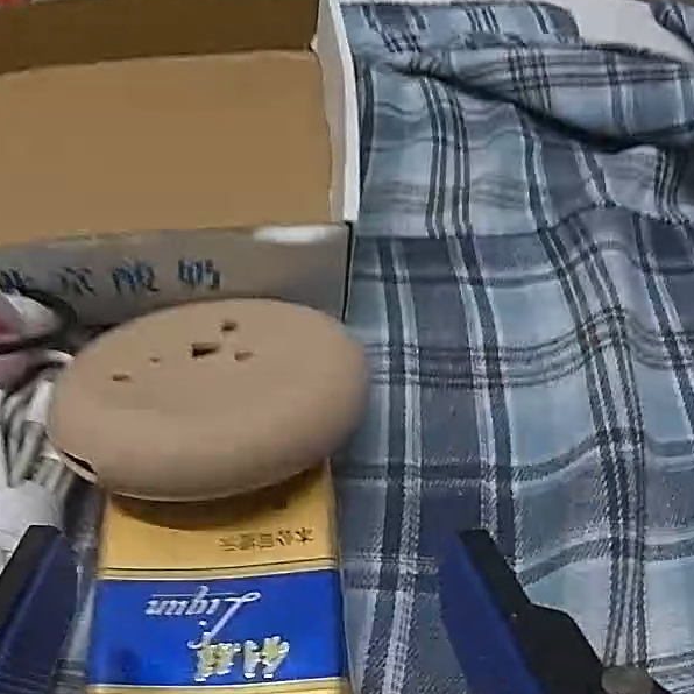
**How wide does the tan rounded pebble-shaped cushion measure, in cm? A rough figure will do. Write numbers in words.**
seven centimetres

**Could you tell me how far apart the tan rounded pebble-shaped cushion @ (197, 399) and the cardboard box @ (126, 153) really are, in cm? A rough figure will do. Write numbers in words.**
sixteen centimetres

